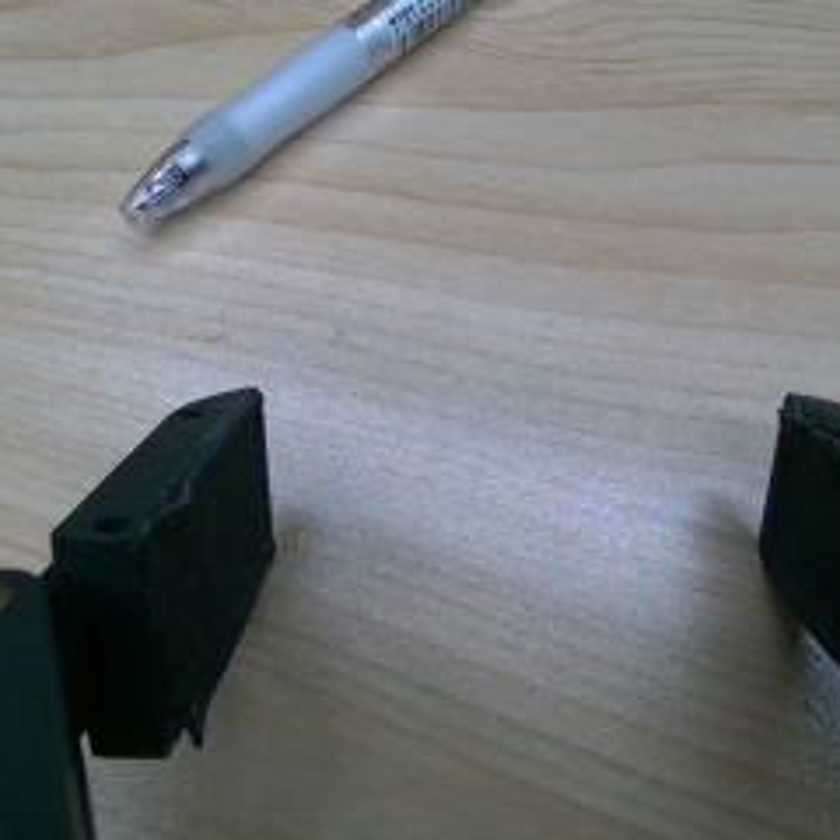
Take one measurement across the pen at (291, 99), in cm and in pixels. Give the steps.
Real size ≈ 1.1 cm
Edge pixels: (269, 70), (307, 121)
Apparent size = √((307 - 269)² + (121 - 70)²) = 64 px
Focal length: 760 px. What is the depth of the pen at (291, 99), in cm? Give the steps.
Distance = focal length × real size / apparent size = 760 × 1.1 / 64 = 13.1 cm
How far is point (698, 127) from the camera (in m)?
0.145
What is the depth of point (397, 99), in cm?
14.8
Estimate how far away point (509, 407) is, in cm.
11.6
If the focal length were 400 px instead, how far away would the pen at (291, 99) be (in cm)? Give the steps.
Distance = focal length × real size / apparent size = 400 × 1.1 / 64 = 6.9 cm
